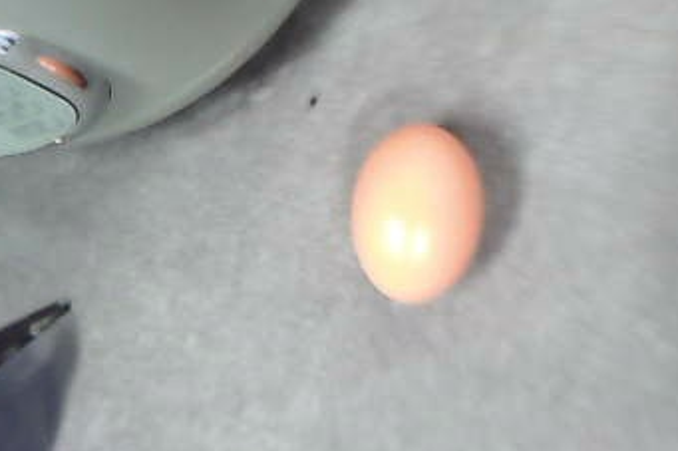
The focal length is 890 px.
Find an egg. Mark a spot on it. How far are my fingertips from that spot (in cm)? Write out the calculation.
Where the fingertips would meet: pixel (404, 327), depth ≈ 13.4 cm
Egg: pixel (418, 209), depth ≈ 28.1 cm
Forward = object depth - fingertip depth = 28.1 - 13.4 = 14.7 cm
Right of the fingertips ≈ 0.4 cm
Down from the fingertips ≈ -0.8 cm
Total distance = sqrt(forward^2 + right^2 + down^2) = sqrt(14.7^2 + 0.4^2 + (-0.8)^2) = 14.7 cm
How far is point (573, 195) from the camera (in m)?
0.307
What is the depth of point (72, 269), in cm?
35.1
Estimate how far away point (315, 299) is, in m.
0.322
